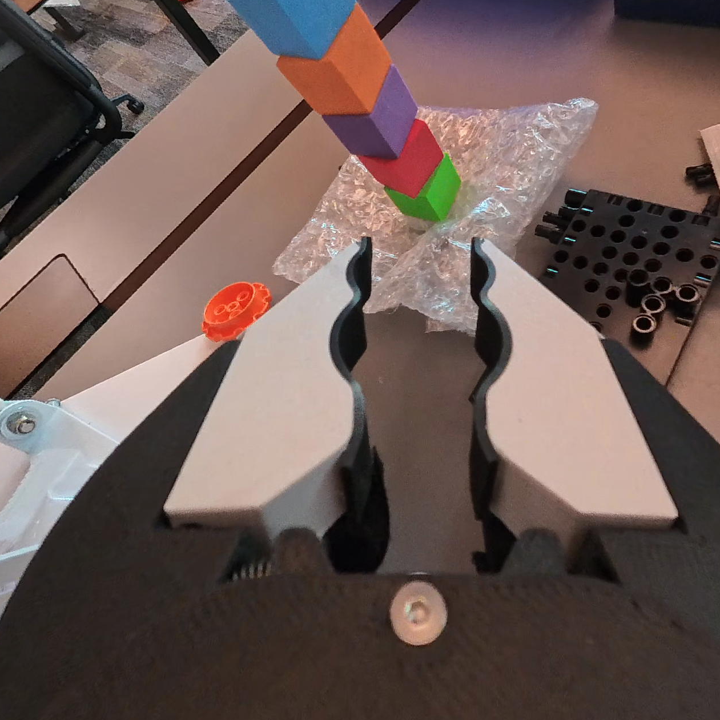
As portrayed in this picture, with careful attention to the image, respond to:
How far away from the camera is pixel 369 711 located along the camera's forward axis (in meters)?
0.048

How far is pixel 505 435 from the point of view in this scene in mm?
73

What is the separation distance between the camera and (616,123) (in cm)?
20.6

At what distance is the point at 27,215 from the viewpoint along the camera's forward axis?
1158mm

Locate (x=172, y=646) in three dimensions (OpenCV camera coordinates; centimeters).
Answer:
(-1.8, 2.8, 5.5)

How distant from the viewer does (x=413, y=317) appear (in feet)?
0.725

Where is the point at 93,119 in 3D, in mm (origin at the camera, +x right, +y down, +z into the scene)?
(-651, -614, 1176)

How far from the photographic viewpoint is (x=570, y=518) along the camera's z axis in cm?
6.3

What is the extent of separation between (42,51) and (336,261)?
4.203 ft

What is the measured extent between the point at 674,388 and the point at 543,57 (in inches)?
8.47

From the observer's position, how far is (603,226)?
167mm

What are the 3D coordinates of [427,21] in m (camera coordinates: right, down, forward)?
(0.052, -0.257, 0.309)

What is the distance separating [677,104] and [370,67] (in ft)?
0.533

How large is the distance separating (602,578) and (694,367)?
0.137 meters

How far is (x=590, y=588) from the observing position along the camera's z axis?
0.171 feet

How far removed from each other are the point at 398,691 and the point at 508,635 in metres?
0.012

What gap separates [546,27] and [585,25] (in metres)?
0.025

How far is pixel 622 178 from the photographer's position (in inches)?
7.66
